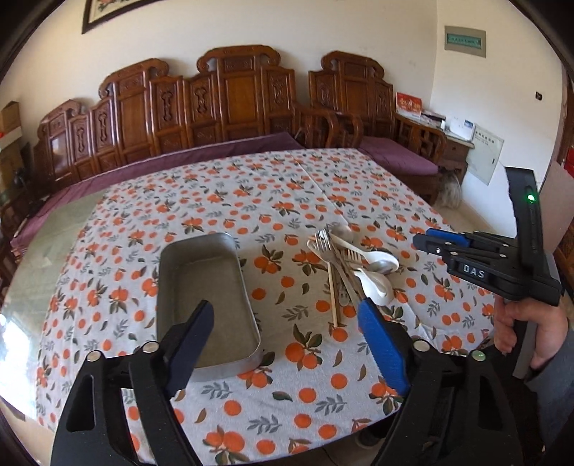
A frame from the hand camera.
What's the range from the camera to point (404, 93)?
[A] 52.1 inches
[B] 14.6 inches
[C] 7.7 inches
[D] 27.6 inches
[A]
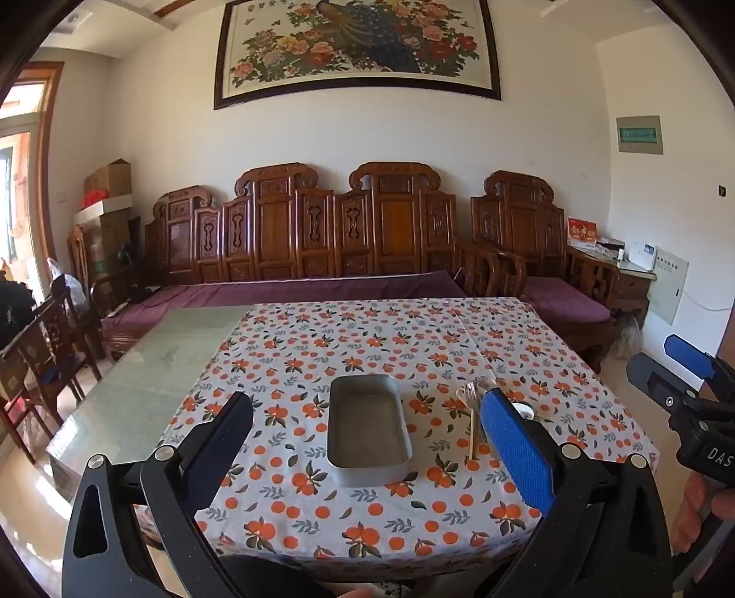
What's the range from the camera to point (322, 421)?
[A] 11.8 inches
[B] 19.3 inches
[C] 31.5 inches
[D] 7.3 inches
[B]
